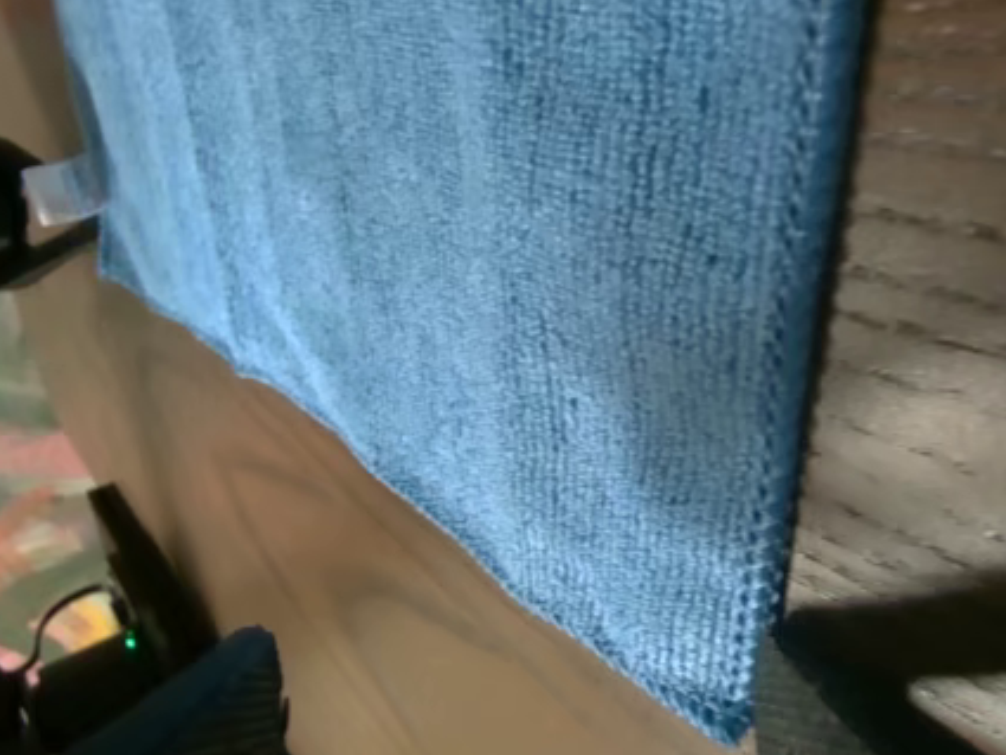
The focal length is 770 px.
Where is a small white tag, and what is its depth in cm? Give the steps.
Position in the image: (62, 185)
Edge pixels: (59, 162), (74, 220)
Span in pixels = sqrt((74 - 59)^2 + (220 - 162)^2) = 60 px
True span ≈ 2.1 cm
Depth = focal length * true span / span in pixels = 770 * 2.1 / 60 = 26.9 cm
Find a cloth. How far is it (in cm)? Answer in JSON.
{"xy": [474, 190], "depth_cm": 11.1}
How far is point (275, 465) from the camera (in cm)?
23.6
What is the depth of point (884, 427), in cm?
7.4
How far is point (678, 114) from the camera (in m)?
0.081
